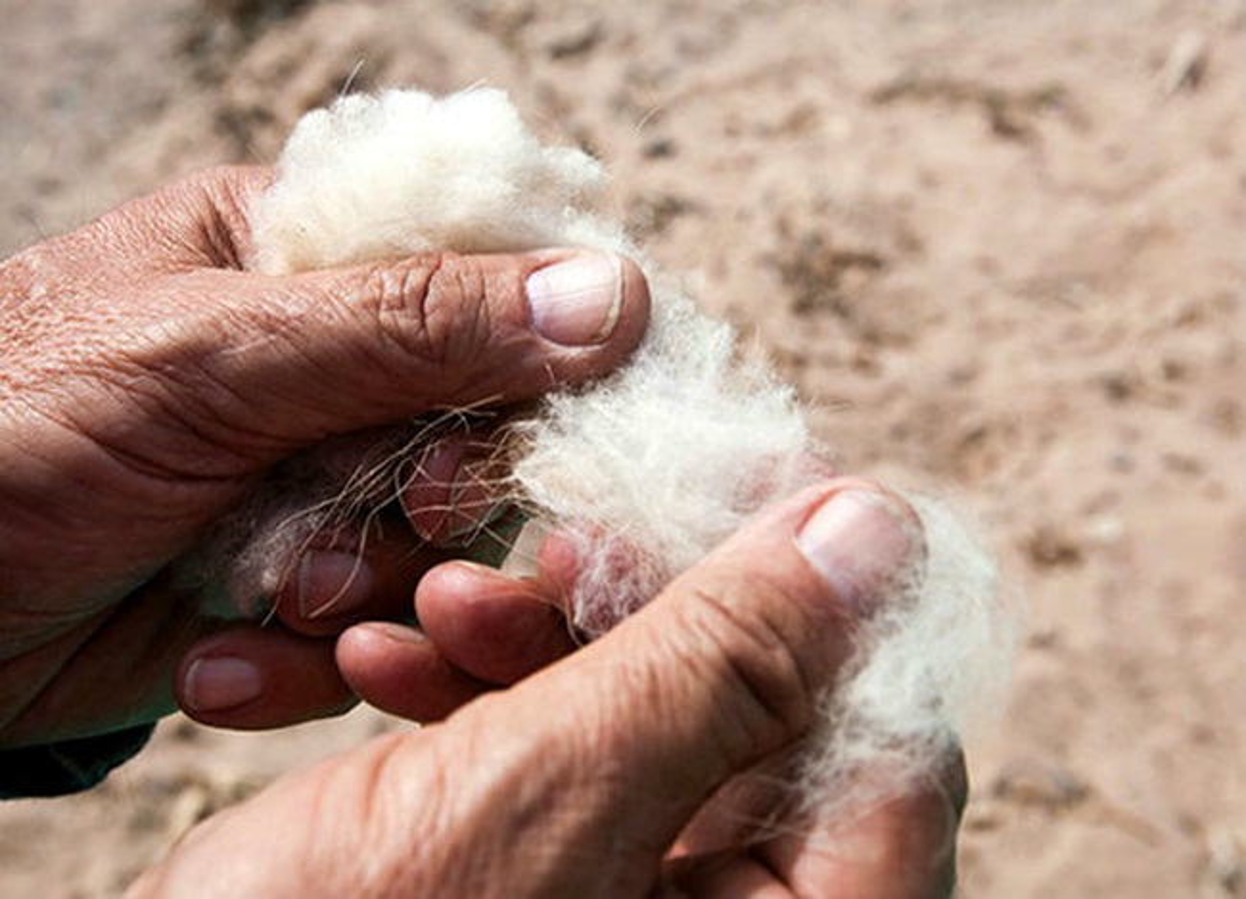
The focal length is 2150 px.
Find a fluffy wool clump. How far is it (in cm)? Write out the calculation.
Location: (637, 418)
Opposite edges: (332, 108), (953, 729)
Size in pixels = sqrt((953 - 332)**2 + (729 - 108)**2) = 878 px
True size ~ 13.0 cm
Distance from the camera = focal length * true size / size in pixels = 2150 * 13.0 / 878 = 31.8 cm
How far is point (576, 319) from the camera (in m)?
0.322
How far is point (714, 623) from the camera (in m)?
0.278
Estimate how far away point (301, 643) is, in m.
0.357
